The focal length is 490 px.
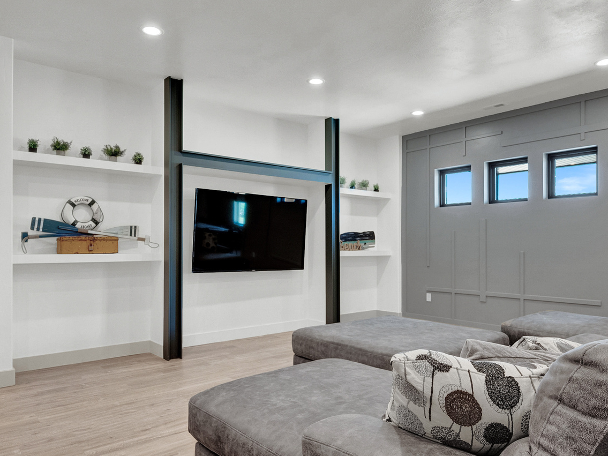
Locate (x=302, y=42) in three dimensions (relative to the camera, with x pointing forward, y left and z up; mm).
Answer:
(3747, 13, 1395)

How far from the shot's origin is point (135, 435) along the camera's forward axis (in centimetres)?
270

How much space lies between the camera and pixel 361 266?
22.5 feet

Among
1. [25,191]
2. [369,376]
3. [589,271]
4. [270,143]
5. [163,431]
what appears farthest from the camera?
[270,143]

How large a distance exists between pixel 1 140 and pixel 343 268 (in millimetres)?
4250

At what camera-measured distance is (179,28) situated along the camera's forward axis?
3489 millimetres

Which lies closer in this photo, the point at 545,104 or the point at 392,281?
the point at 545,104

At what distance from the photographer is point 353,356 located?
9.67 ft

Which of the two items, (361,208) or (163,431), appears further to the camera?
(361,208)

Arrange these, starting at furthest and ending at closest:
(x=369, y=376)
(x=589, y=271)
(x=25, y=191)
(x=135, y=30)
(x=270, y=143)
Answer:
1. (x=270, y=143)
2. (x=589, y=271)
3. (x=25, y=191)
4. (x=135, y=30)
5. (x=369, y=376)

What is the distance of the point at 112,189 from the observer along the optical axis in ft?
15.0

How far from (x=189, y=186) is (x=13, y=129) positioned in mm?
1670

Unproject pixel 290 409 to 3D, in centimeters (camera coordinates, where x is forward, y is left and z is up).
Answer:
(177, 5, -65)

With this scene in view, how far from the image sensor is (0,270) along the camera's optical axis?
3.60 meters

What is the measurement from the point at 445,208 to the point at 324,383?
4.59 meters

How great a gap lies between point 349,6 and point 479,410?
2.73 meters

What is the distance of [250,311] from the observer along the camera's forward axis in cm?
565

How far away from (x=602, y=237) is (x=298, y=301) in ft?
11.0

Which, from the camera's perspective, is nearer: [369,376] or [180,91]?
[369,376]

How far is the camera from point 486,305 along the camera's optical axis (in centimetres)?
580

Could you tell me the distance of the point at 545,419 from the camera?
1018mm

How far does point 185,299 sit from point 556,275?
3.87m

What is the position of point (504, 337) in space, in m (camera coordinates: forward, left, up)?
(3.29, -1.34, -0.73)
